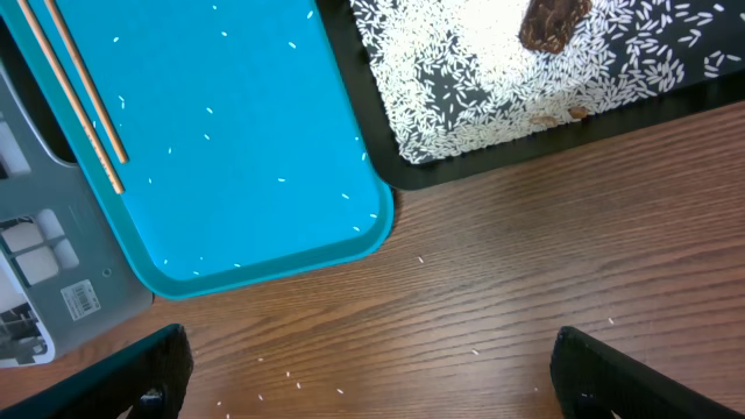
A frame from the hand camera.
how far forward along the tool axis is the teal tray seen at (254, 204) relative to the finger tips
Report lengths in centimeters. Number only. 23.9
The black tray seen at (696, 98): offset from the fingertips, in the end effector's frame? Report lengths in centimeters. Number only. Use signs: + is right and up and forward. 18.7, 3.9, 15.2
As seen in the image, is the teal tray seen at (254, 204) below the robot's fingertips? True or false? False.
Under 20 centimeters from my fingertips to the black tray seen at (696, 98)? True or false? False.
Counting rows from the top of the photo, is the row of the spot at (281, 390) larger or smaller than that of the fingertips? Larger.
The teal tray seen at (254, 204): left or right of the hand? left
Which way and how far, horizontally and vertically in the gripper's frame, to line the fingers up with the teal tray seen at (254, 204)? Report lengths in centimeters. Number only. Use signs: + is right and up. -10.5, -6.7
